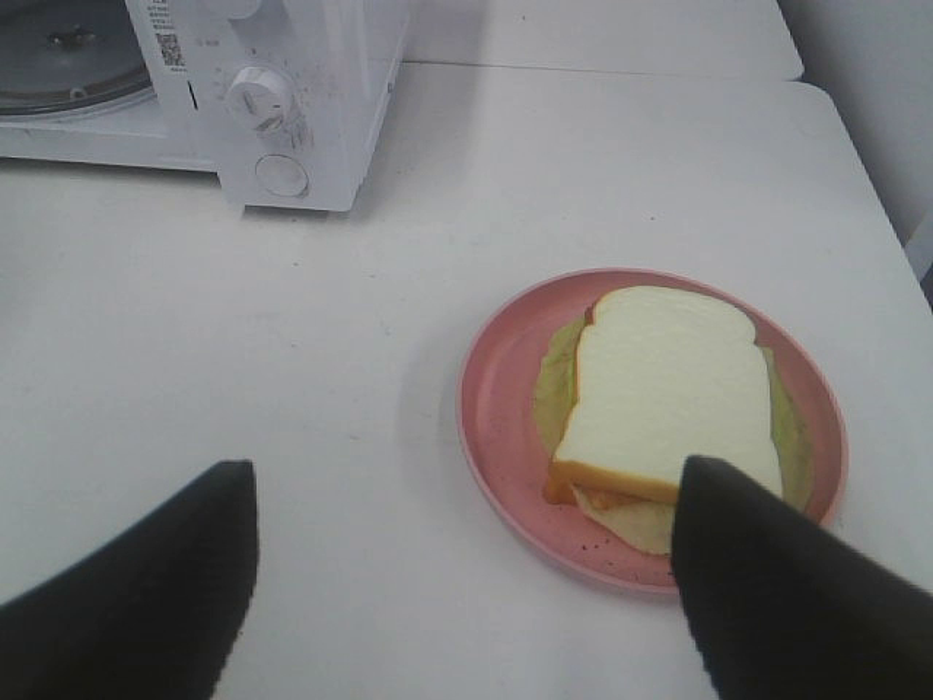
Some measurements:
### From the wrist camera view, is the round pink plate at 496,423 on the gripper's left side? (Y/N)
N

### L/R offset to the sandwich at 671,385 from the tips? No need to be exact.
11 cm to the right

### Is the gripper going to be short of the round pink plate at 496,423 even after moving 20 cm in the direction it points? (Y/N)
Y

